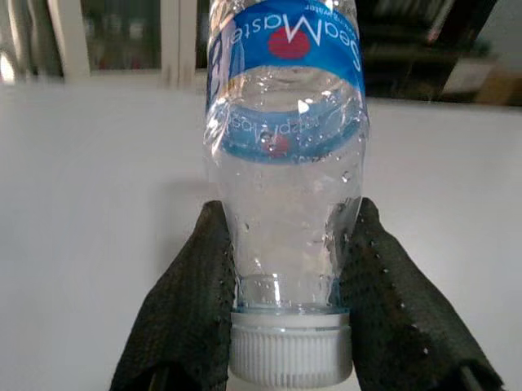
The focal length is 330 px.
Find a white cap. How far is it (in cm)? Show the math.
Pixel: (280, 350)
Edges: (231, 350), (351, 351)
Size in pixels = √((351 - 231)² + (351 - 350)²) = 120 px
Actual size ≈ 2.6 cm
Depth = focal length · actual size / size in pixels = 330 · 2.6 / 120 = 7.2 cm
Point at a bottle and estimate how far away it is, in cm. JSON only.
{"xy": [287, 130], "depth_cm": 9.0}
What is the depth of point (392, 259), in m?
0.070
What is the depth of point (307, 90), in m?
0.091
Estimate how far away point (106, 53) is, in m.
1.004
